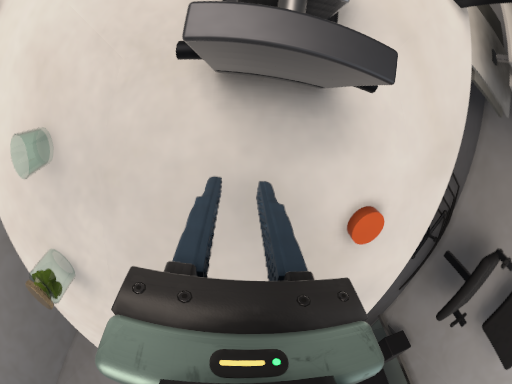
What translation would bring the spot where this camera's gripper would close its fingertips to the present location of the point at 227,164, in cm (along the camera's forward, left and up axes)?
(7.2, 2.1, 3.0)

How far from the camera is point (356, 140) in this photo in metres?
0.234

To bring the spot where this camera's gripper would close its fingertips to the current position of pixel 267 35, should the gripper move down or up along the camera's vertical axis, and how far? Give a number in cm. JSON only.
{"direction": "up", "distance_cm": 7.2}

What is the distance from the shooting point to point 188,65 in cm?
18.3

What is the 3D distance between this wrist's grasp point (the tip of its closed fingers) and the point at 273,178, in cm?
9.3

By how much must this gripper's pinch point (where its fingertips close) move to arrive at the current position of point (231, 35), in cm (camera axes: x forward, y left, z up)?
(-9.4, -0.2, 7.2)

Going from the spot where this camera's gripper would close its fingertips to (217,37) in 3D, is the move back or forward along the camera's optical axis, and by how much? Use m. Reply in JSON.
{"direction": "back", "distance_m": 0.094}

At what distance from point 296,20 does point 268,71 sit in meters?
0.081

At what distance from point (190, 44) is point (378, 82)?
0.113 metres

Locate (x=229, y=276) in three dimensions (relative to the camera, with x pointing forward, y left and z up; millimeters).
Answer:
(329, 48, -152)

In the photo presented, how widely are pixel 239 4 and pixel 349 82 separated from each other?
97 mm

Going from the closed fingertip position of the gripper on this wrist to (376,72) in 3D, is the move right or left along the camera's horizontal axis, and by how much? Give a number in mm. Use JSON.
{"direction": "right", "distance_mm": 83}

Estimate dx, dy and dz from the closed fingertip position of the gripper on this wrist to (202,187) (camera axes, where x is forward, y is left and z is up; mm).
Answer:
(83, 56, 2)

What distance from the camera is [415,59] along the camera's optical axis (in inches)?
6.99

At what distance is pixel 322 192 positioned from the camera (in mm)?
265

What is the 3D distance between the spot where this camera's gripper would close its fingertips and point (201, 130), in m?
0.100

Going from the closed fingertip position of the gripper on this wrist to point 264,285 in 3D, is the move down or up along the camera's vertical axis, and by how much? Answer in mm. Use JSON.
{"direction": "down", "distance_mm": 34}

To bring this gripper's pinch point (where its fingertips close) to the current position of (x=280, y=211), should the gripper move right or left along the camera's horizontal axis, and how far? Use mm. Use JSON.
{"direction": "right", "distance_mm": 30}

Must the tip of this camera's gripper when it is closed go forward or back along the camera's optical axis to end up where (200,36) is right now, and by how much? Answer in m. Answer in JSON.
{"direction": "back", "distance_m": 0.095}

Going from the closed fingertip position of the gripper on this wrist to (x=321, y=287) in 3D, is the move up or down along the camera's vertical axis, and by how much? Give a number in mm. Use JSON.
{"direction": "down", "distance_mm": 37}
